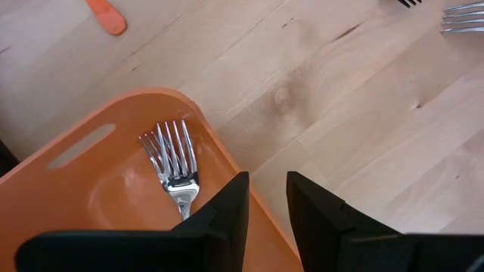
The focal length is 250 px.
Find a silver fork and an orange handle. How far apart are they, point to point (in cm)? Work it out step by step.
Silver fork: at (177, 177), depth: about 19.9 cm
Orange handle: at (111, 20), depth: about 20.5 cm
Difference in the image plane: about 14.4 cm
Depth difference = 20.5 - 19.9 = 0.6 cm
Straight-line distance = sqrt(difference in the image plane^2 + depth difference^2) = sqrt(14.4^2 + 0.6^2) = 14.4 cm
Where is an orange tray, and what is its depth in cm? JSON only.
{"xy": [94, 191], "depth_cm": 20.1}
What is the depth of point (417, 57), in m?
0.21
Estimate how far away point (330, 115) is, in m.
0.21
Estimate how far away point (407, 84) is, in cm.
21.1
